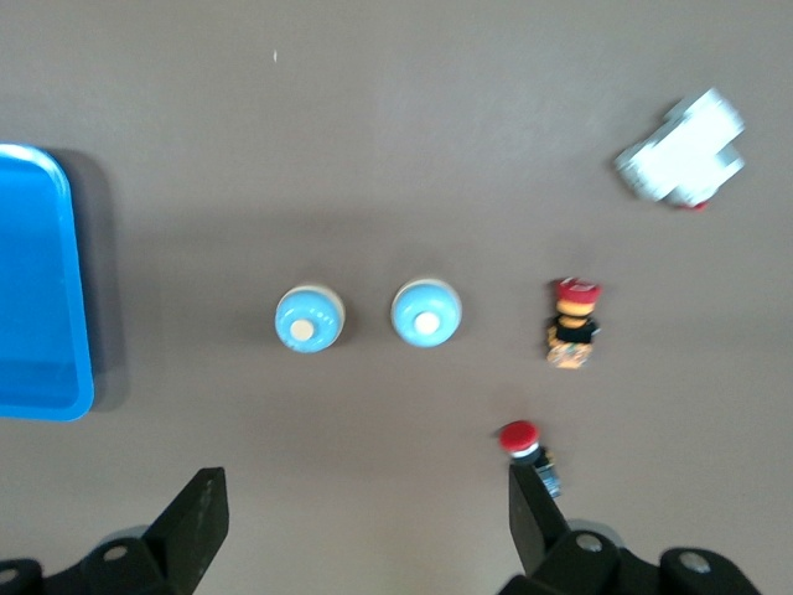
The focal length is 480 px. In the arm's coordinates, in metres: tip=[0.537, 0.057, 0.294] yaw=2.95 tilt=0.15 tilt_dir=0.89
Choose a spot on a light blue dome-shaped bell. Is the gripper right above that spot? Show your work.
Light blue dome-shaped bell: pixel (428, 309)
Where the gripper would land: (406, 289)
Offset right in the picture: about 0.020 m
Offset up in the picture: about -0.013 m
Picture right, in the arm's axes = (cos(yaw), sin(yaw)) = (cos(2.95), sin(2.95)) = (-0.982, 0.190)
Picture up, in the arm's axes = (-sin(yaw), cos(yaw)) = (-0.190, -0.982)
Move = offset right * picture right + offset up * picture up = 0.020 * (-0.982, 0.190) + (-0.013) * (-0.190, -0.982) = (-0.017, 0.017) m
Target = tip + move = (0.537, 0.057) + (-0.017, 0.017) = (0.520, 0.074) m
Length of the move = sqrt((-0.017)^2 + 0.017^2) = 0.024 m
Lined up (within 0.02 m)? 0.024 >= 0.02, so no
